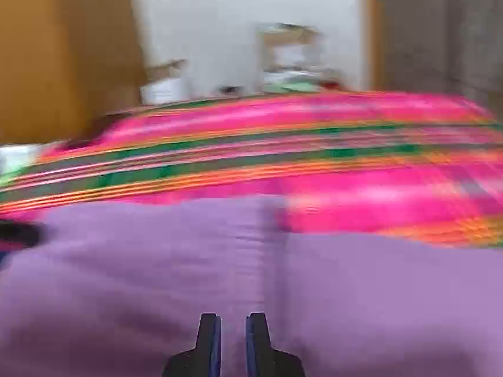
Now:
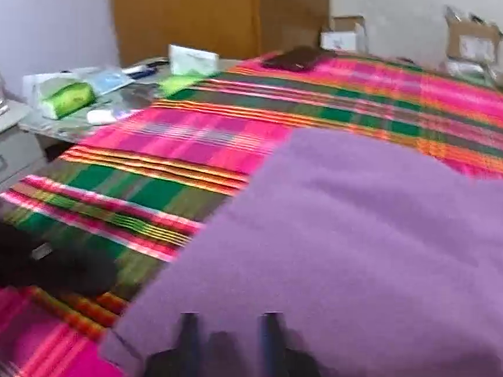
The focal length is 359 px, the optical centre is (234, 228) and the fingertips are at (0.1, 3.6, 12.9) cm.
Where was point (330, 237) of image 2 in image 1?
[46, 300]
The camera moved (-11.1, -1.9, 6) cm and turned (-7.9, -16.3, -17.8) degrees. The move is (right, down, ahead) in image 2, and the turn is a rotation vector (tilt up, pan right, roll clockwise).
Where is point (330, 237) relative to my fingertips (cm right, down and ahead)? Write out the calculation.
Same point in image 1: (46, 300)
Lens distortion: too large to triangulate
Depth by eye ≈ 17.3 cm
Right of the camera = (x − centre x) × depth ÷ focal length = (330 − 234) × 17.3 ÷ 359 = 4.6 cm
Down from the camera = (y − centre y) × depth ÷ focal length = (237 − 228) × 17.3 ÷ 359 = 0.4 cm
Offset = (right, down, depth) − fingertips = (4.6, 0.4, 17.3) − (0.1, 3.6, 12.9) = (4.5, -3.2, 4.4) cm
Would closing now pinch that exact spot? no
